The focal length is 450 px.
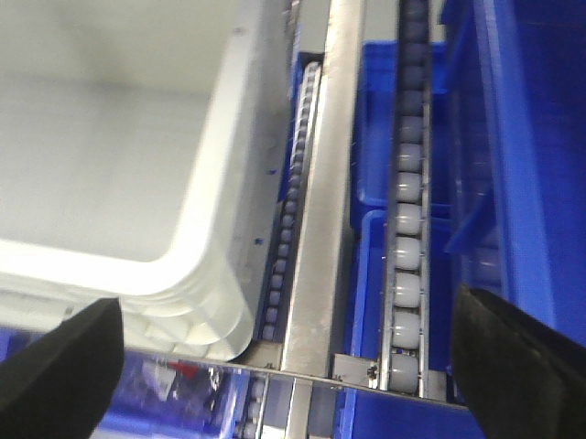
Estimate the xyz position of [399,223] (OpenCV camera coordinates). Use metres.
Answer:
(0.101, 0.020, 0.438)

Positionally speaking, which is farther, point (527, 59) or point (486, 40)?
point (527, 59)

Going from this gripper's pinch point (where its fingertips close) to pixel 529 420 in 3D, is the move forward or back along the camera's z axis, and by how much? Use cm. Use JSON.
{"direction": "back", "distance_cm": 2.8}

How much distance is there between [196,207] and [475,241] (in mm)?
244

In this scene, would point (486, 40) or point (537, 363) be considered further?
point (486, 40)

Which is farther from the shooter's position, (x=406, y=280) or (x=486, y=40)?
(x=406, y=280)

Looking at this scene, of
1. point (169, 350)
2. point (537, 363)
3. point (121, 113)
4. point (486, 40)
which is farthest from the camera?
point (121, 113)

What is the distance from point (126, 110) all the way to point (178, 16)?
0.134 m

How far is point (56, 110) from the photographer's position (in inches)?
19.26

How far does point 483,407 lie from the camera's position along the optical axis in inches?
4.26

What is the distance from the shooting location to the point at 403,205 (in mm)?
445

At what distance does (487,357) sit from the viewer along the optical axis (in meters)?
0.107

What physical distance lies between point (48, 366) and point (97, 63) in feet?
1.496

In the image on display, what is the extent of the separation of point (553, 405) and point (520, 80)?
245 mm

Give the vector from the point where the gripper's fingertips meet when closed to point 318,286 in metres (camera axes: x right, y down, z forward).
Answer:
(0.020, 0.040, 0.259)

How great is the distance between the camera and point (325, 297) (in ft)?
1.227

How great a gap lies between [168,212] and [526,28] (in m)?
0.447

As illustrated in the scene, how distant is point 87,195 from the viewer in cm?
43.8

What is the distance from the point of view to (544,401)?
8.8cm

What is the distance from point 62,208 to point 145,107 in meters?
0.132

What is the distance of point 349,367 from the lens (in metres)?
0.379

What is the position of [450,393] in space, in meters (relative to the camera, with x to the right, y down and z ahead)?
(0.124, 0.151, 0.363)

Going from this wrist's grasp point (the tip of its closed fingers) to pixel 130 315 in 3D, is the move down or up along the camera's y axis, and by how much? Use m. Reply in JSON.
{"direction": "down", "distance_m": 0.043}

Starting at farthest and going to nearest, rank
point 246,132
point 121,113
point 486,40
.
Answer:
1. point 121,113
2. point 486,40
3. point 246,132

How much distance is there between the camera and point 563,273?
393 millimetres

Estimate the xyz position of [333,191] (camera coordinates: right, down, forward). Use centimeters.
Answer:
(3.7, -1.1, 42.4)

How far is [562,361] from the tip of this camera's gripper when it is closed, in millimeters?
61
